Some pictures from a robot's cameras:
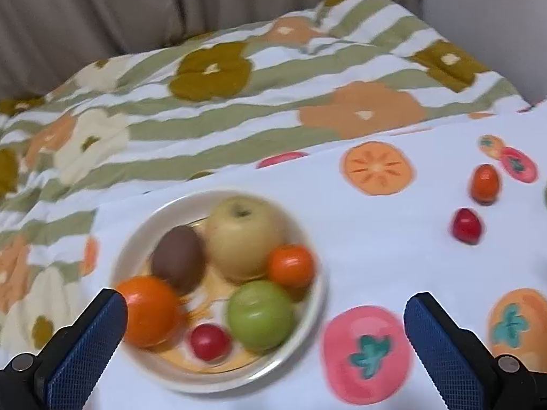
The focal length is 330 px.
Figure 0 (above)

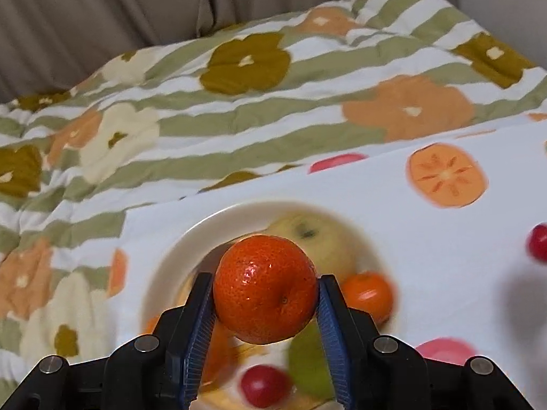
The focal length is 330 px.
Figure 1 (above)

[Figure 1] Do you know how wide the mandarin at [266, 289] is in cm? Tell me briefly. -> Close to 3.6 cm.
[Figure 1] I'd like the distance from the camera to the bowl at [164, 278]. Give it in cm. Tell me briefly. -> 26.2 cm.
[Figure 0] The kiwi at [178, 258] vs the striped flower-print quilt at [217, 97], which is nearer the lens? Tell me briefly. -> Going with the kiwi.
